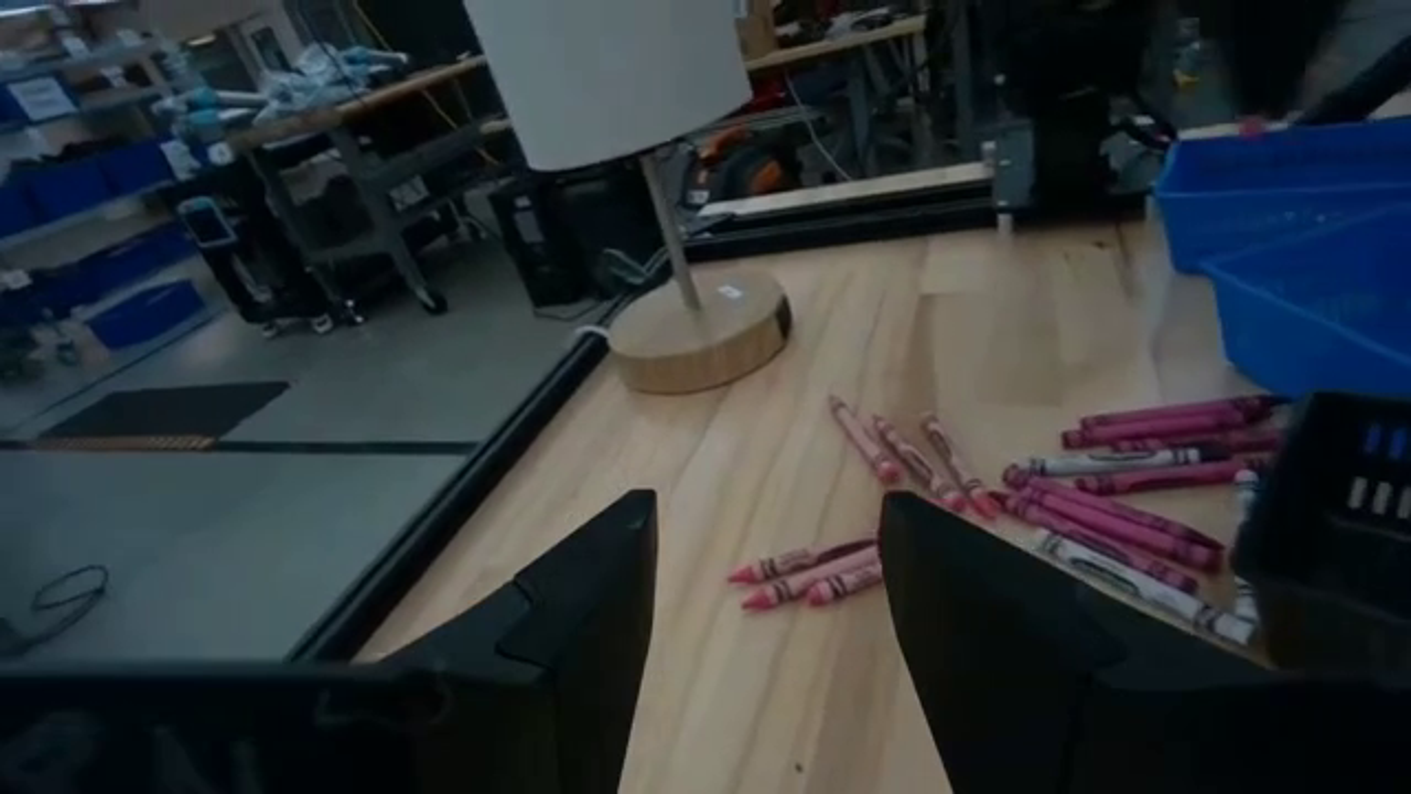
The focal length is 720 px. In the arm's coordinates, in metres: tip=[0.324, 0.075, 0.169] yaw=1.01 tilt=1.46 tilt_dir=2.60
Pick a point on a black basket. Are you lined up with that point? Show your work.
Black basket: at (1326, 537)
Where the gripper would land if it went straight down: below the image
Offset right in the image ≈ 0.197 m
Offset up in the image ≈ 0.133 m
Image right, in the arm's axes = (cos(yaw), sin(yaw)) = (cos(1.01), sin(1.01)) = (0.532, 0.847)
Image up, in the arm's axes = (-sin(yaw), cos(yaw)) = (-0.847, 0.532)
Move = offset right × image right + offset up × image up = 0.197 × (0.532, 0.847) + 0.133 × (-0.847, 0.532) = (-0.008, 0.238) m
Target = tip + move = (0.324, 0.075) + (-0.008, 0.238) = (0.316, 0.313) m
Distance to move = √((-0.008)² + 0.238²) = 0.238 m
Lined up (within 0.02 m)? 0.238 ≥ 0.02, so no
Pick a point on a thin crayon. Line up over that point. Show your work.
Thin crayon: at (973, 486)
Where the gripper would land if it went straight down: below the image
Offset right in the image ≈ 0.084 m
Offset up in the image ≈ 0.205 m
Image right, in the arm's axes = (cos(yaw), sin(yaw)) = (cos(1.01), sin(1.01)) = (0.532, 0.847)
Image up, in the arm's axes = (-sin(yaw), cos(yaw)) = (-0.847, 0.532)
Move = offset right × image right + offset up × image up = 0.084 × (0.532, 0.847) + 0.205 × (-0.847, 0.532) = (-0.129, 0.180) m
Target = tip + move = (0.324, 0.075) + (-0.129, 0.180) = (0.195, 0.255) m
Distance to move = √((-0.129)² + 0.180²) = 0.221 m
Lined up to begin with (within 0.02 m)? 0.221 ≥ 0.02, so no
